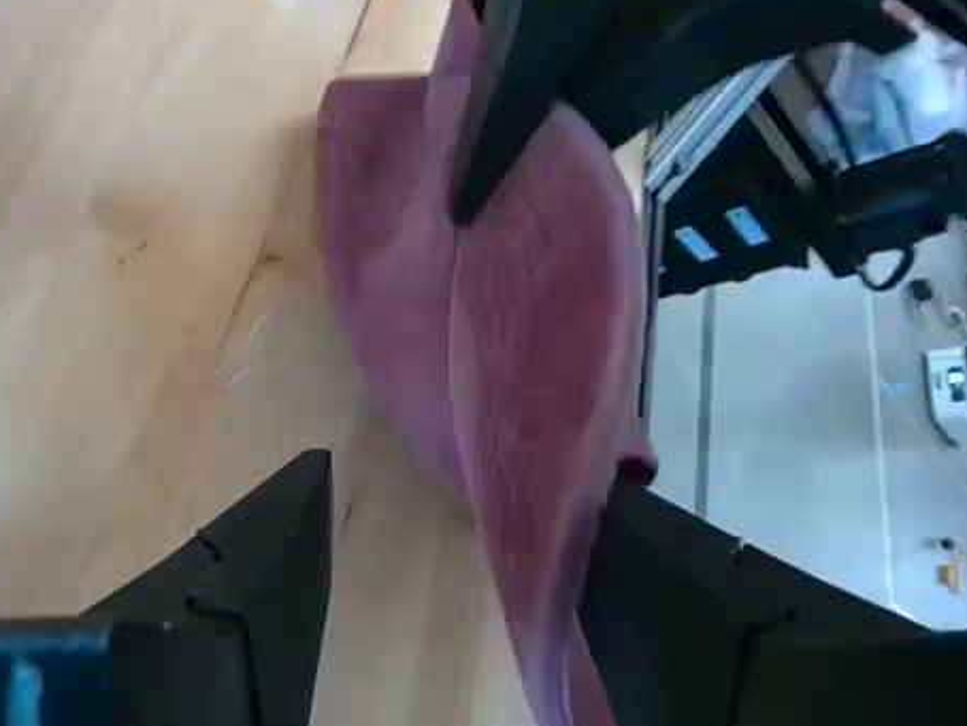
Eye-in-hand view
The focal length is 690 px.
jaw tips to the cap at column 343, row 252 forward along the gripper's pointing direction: 10.5 cm
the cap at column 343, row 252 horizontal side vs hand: left
